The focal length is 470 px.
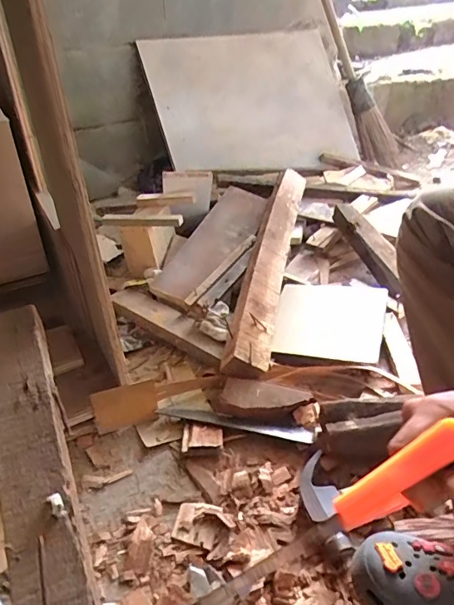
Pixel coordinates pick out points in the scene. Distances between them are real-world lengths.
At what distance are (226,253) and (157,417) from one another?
0.408m

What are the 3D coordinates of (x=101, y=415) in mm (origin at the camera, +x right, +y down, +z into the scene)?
(-185, 168, 694)

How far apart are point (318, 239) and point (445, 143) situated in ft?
3.523

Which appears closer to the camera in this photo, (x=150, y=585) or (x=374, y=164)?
(x=150, y=585)

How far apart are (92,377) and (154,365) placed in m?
0.108

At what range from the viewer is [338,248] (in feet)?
3.548

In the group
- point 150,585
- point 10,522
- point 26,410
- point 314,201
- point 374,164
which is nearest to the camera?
point 10,522

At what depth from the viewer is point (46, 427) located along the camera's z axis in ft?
1.489

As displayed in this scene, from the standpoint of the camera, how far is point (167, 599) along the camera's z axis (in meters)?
0.510

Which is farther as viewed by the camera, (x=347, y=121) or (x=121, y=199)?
(x=347, y=121)

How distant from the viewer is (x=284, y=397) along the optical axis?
69.3 centimetres

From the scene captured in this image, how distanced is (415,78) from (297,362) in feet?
5.157

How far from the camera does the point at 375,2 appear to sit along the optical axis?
1680 millimetres

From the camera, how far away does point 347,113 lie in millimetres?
1573

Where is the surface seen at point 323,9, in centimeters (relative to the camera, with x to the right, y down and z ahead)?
(31.9, -97.3, 155.9)

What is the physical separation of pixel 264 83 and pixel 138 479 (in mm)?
1312

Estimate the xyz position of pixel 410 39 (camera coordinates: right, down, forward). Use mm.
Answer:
(836, -1200, 2140)

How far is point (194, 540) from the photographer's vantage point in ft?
1.838

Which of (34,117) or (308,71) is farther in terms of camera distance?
(308,71)

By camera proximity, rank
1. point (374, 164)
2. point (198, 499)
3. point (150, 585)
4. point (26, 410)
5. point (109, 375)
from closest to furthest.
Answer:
point (26, 410) < point (150, 585) < point (198, 499) < point (109, 375) < point (374, 164)

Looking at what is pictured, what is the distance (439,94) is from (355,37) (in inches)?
18.17

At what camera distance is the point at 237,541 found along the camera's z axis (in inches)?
21.87

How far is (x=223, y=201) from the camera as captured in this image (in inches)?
44.68
